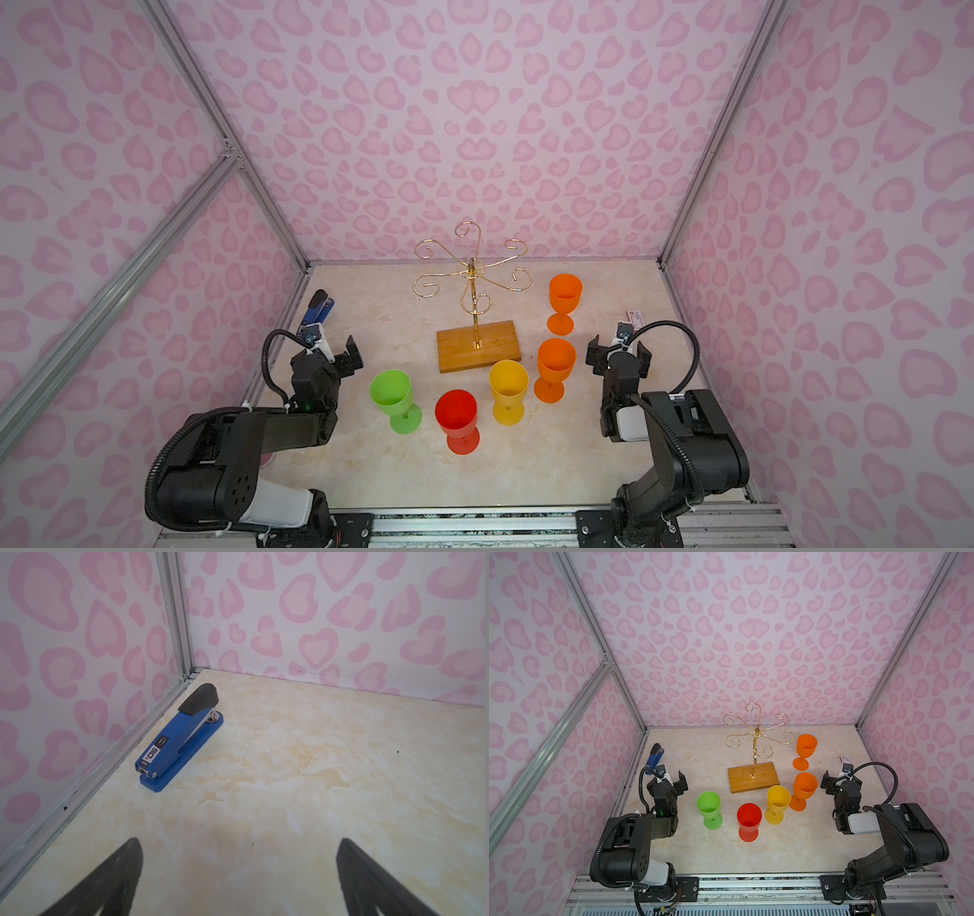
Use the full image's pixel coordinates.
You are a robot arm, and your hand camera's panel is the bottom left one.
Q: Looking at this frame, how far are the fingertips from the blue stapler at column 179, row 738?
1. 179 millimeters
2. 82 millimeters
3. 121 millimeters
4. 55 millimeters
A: 1. 179 millimeters
